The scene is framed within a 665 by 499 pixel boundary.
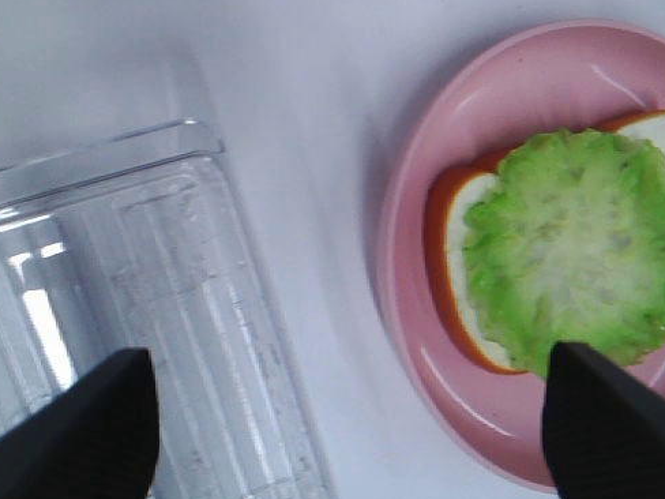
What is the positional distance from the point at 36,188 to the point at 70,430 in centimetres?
18.7

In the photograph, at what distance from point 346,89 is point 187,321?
0.386 feet

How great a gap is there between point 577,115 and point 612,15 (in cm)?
5.6

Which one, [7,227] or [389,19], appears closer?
[7,227]

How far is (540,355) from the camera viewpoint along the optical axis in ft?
0.972

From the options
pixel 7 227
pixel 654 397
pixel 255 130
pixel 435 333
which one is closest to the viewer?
pixel 654 397

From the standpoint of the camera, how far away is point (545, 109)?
310 mm

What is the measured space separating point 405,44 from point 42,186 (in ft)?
0.525

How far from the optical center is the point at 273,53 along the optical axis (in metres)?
0.276

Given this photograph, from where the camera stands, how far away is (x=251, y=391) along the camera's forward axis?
28.6 centimetres

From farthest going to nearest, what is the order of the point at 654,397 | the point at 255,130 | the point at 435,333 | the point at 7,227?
the point at 435,333 → the point at 255,130 → the point at 7,227 → the point at 654,397

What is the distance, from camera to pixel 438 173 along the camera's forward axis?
0.970ft

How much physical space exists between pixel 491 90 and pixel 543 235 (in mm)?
68

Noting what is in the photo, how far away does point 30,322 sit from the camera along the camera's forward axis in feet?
0.848

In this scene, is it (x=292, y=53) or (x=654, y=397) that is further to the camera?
(x=292, y=53)

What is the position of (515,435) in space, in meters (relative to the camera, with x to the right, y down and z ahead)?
(0.085, 0.086, 0.317)

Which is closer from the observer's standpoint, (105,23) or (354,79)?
(105,23)

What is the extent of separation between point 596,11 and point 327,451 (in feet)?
0.797

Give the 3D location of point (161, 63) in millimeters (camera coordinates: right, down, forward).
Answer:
(-67, -73, 263)

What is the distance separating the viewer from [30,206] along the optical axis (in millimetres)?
254

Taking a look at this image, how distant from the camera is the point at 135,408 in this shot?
10.9 cm

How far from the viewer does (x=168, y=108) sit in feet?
0.872

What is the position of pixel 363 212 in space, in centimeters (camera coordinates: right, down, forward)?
(1.3, -1.6, 29.4)
